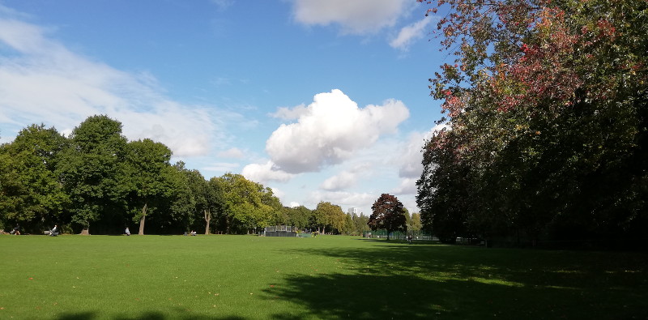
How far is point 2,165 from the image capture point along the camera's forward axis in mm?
49406

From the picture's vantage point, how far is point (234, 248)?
1369 inches

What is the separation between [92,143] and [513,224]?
58.7 meters

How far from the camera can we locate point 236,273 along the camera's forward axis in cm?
1623

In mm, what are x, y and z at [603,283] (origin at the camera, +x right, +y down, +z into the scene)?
(9995, 4397, 14688)

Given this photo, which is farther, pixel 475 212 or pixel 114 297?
pixel 475 212

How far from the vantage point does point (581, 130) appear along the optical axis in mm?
13359

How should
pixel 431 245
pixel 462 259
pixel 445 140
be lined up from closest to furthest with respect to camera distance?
pixel 445 140 → pixel 462 259 → pixel 431 245

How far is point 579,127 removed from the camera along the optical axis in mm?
13438

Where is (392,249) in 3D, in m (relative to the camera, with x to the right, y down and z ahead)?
(6.53, 8.57, 39.22)

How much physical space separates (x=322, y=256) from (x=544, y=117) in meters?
18.1

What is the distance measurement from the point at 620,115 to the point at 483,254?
72.4 ft

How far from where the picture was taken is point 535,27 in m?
12.6

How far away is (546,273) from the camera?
1809cm

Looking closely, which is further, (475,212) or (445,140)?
(475,212)

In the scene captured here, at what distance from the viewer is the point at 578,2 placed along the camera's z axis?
12.2m

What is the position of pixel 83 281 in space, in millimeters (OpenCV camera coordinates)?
(-7697, 3894, 13180)

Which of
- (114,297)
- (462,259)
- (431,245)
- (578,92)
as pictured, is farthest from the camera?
(431,245)

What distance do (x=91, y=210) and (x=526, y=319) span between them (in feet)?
210

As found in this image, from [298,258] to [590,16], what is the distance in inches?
764

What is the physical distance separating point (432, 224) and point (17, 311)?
56420 mm

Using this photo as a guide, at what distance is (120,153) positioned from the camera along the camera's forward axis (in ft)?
217
